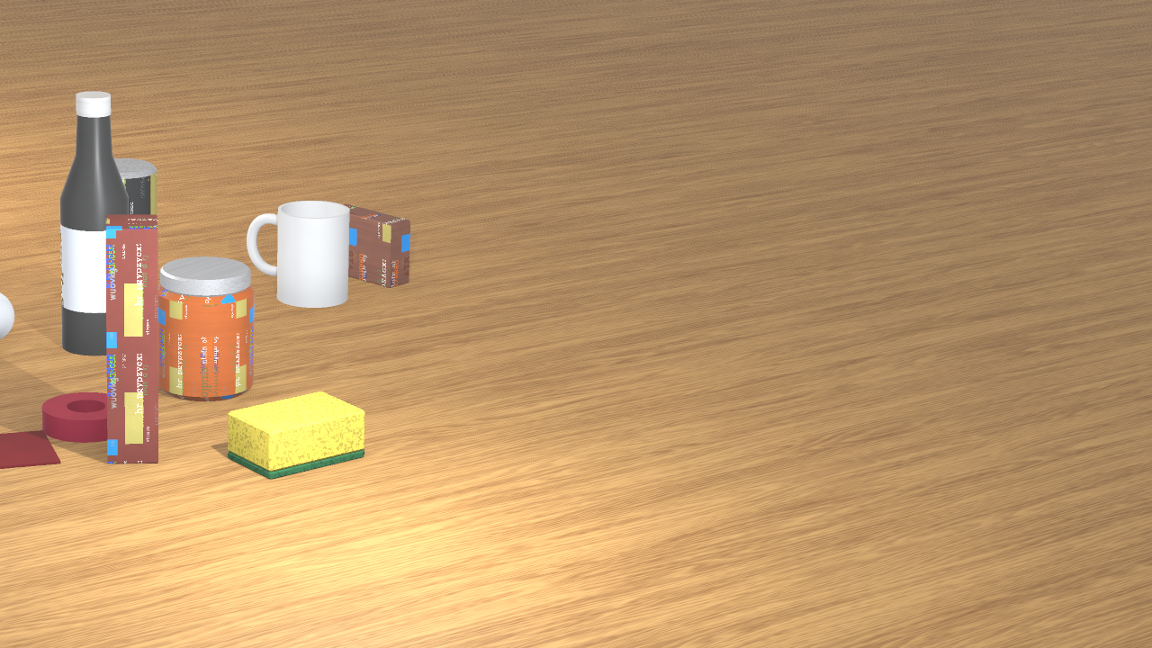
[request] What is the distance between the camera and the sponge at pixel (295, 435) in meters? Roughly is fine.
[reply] 2.1
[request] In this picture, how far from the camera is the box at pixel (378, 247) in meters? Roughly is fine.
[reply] 2.6
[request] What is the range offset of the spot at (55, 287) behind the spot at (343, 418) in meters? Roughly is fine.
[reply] 0.4
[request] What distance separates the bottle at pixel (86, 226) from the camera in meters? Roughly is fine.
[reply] 2.3
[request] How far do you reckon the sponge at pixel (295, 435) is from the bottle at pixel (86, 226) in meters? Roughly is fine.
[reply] 0.4
